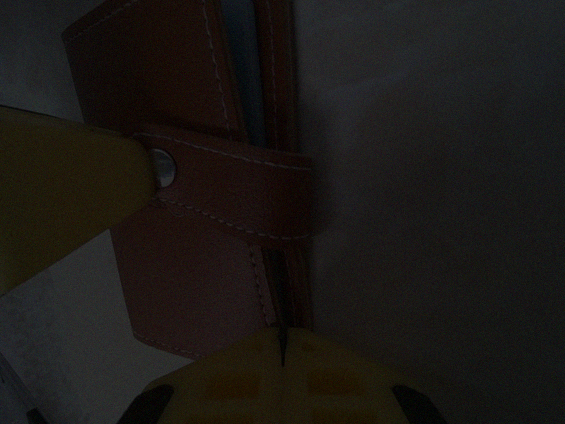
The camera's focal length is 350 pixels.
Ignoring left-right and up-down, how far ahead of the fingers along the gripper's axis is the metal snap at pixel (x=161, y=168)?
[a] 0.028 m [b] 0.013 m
b
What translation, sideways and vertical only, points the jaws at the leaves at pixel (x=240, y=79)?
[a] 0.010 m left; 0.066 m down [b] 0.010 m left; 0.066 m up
b
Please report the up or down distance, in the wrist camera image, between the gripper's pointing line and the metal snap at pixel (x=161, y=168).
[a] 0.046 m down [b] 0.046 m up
b
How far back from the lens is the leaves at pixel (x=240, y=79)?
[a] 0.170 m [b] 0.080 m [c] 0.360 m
b
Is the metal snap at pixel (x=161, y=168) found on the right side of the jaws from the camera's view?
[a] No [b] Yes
a
